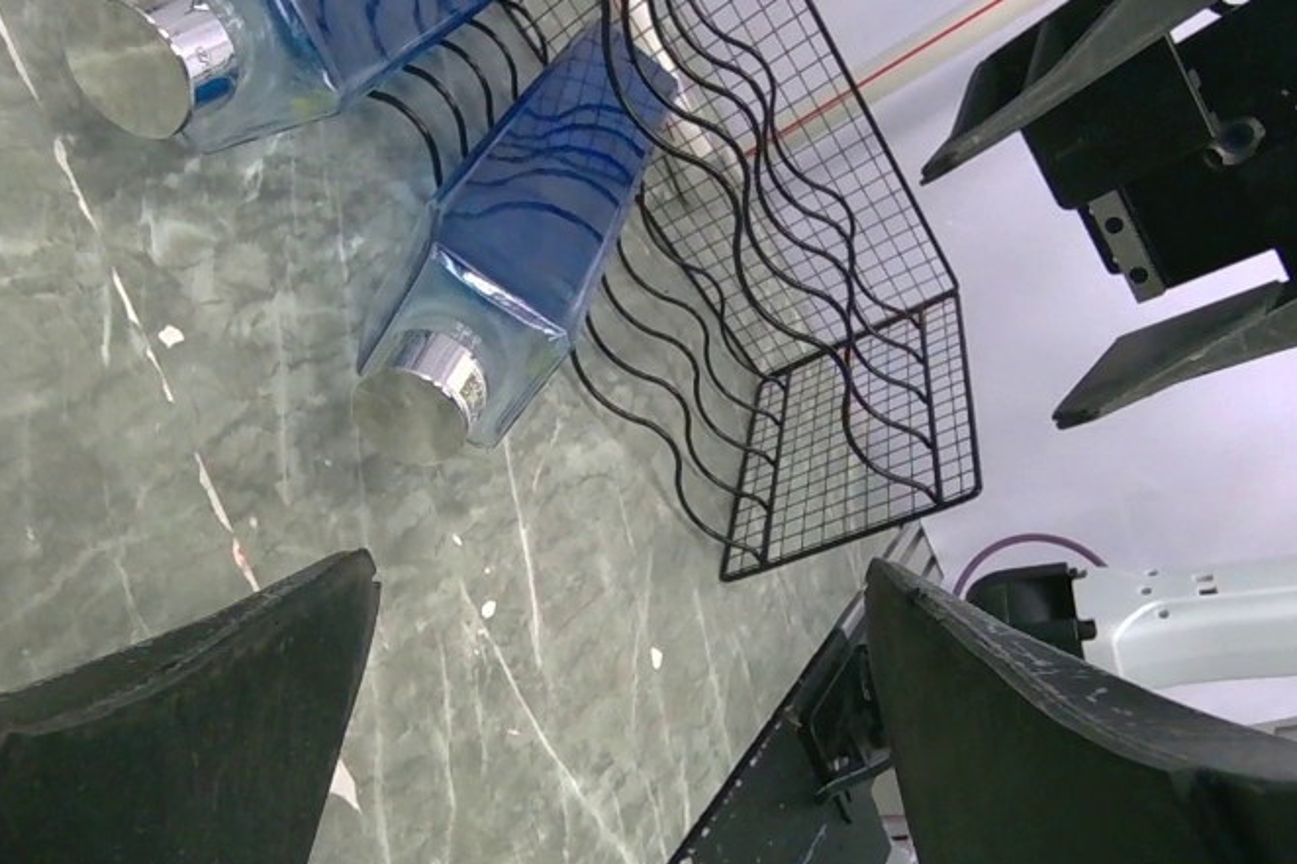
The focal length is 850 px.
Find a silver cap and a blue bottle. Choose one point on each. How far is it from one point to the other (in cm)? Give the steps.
Silver cap: pixel (149, 49), depth ≈ 20.5 cm
Blue bottle: pixel (479, 308), depth ≈ 24.9 cm
Offset across the image ≈ 9.1 cm
Depth offset = 24.9 - 20.5 = 4.4 cm
Total distance = √(offset across the image² + depth offset²) = √(9.1² + 4.4²) = 10.1 cm
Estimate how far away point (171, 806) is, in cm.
8.7
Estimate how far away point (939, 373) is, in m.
0.486
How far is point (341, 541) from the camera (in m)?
0.278
